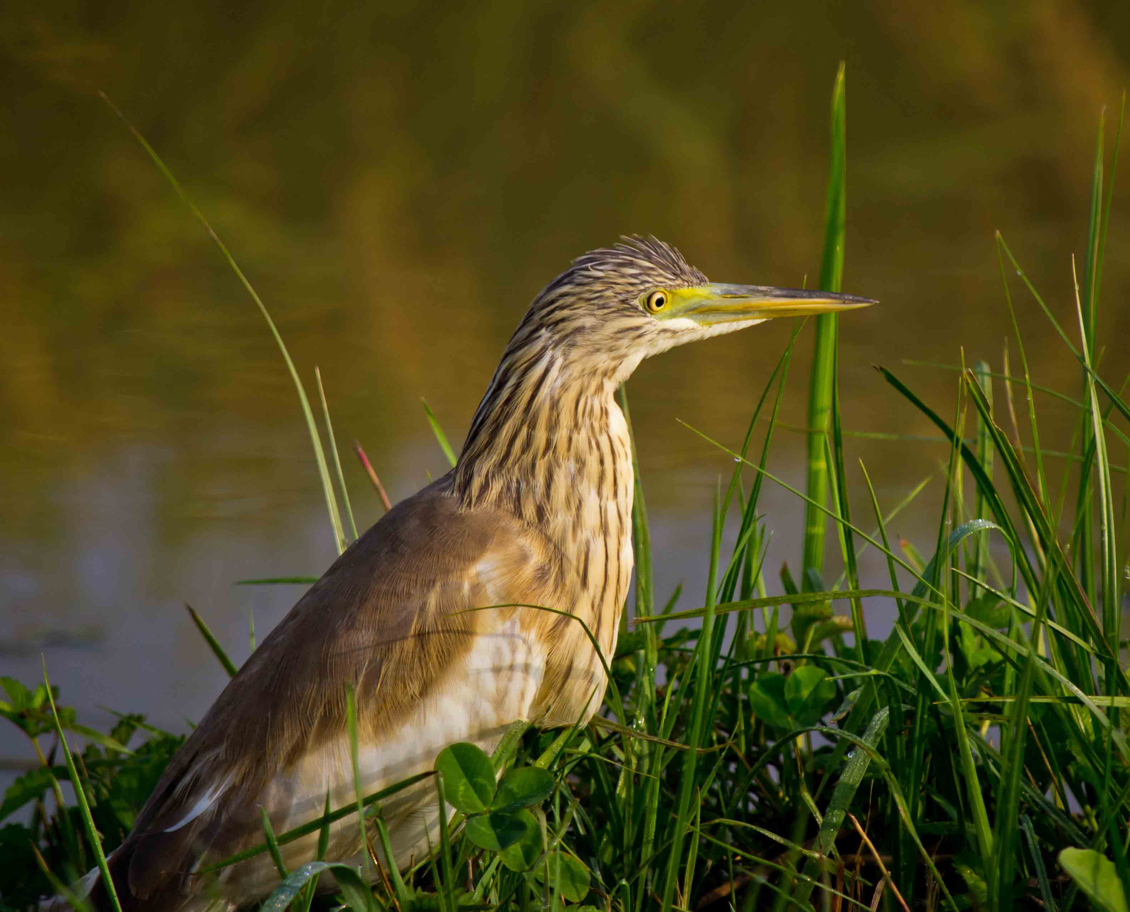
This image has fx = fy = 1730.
Is pixel x=283, y=767 further back in the scene than pixel x=101, y=650?
no

Find the depth of the green grass blade at x=824, y=335.
644 mm

What depth does the camera see pixel x=386, y=710 at?
561 mm

Pixel x=770, y=690 — depth?
566 mm

